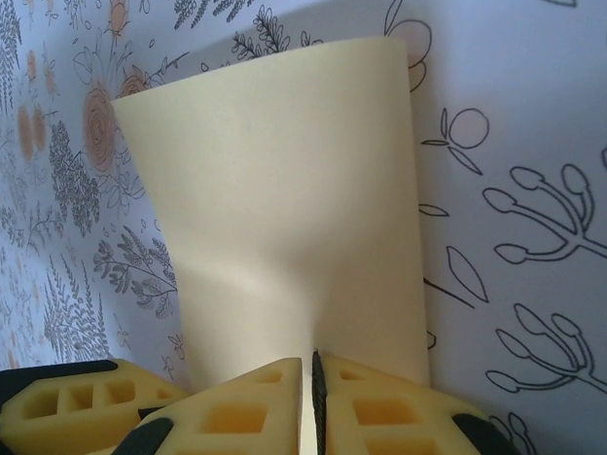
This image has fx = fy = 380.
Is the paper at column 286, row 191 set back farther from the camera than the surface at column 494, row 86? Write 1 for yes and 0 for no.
1
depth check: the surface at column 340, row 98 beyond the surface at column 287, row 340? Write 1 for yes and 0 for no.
0
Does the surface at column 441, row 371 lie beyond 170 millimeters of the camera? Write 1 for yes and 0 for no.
0
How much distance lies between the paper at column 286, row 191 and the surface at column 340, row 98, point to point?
25 millimeters
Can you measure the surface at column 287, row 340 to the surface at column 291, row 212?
35 millimeters
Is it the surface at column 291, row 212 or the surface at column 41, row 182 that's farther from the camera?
The surface at column 41, row 182
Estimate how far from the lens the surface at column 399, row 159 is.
74 millimeters
